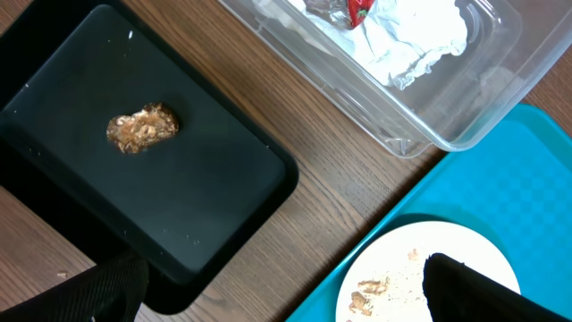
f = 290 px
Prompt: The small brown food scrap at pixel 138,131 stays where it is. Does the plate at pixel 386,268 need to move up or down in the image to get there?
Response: up

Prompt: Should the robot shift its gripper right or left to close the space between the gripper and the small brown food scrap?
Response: left

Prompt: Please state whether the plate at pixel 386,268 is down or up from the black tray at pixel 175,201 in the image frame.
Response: down

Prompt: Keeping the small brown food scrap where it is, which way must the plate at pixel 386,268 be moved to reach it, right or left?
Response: left

